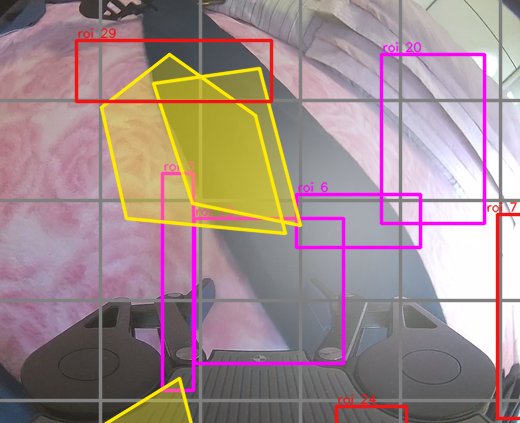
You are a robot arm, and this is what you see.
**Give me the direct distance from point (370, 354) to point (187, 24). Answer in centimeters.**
About 37.2 cm.

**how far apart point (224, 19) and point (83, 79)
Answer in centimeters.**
About 28.0 cm.

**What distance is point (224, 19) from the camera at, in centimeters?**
About 28.6 cm.

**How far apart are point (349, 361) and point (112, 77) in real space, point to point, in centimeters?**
About 23.7 cm.

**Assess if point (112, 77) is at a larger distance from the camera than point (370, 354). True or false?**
True.

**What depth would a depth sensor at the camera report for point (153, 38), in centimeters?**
About 19.4 cm.

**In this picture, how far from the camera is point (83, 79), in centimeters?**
About 13.4 cm.

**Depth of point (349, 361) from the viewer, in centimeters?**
About 5.4 cm.

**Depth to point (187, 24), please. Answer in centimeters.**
About 23.1 cm.

